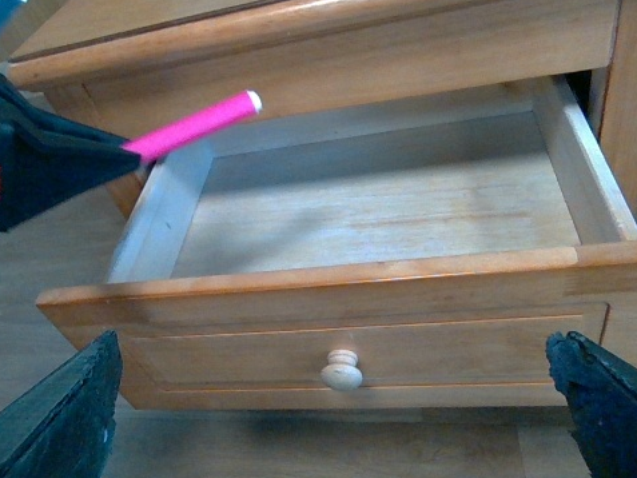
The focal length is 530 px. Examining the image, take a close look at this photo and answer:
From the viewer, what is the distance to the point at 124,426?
0.73m

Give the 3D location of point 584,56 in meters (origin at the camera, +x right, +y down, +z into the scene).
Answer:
(0.175, -0.120, 0.356)

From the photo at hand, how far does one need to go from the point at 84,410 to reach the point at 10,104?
23.6 centimetres

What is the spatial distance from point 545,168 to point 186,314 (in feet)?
1.05

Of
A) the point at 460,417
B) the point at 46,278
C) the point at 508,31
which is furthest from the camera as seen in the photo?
the point at 46,278

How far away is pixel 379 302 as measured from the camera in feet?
0.96

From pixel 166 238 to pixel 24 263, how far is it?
757mm

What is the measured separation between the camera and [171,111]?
413mm

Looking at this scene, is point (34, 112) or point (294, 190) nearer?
point (34, 112)

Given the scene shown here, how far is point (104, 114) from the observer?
0.42 meters

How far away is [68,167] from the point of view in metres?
0.27

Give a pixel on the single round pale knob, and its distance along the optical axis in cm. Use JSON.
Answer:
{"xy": [341, 369], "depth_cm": 32.6}

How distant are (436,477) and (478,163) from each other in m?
0.35

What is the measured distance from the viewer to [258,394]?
38.2 cm

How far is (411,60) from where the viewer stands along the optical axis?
36.4 cm

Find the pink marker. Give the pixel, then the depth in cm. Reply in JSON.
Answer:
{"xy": [192, 126], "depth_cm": 30.7}

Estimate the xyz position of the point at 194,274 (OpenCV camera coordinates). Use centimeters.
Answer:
(-11.1, 3.2, 47.2)

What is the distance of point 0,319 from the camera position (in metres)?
0.96
